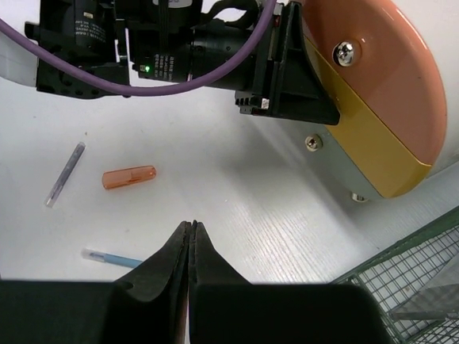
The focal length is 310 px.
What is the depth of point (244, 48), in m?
0.246
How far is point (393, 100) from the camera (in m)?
0.246
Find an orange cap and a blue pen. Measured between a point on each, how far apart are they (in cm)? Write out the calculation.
Orange cap: at (116, 178), depth ≈ 48.3 cm
Blue pen: at (95, 255), depth ≈ 45.3 cm
Gap across the image ≈ 11.6 cm
Depth gap = 48.3 − 45.3 = 3.0 cm
Straight-line distance = √(gap across the image² + depth gap²) = √(11.6² + 3.0²) = 12.0 cm
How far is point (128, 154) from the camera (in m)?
0.510
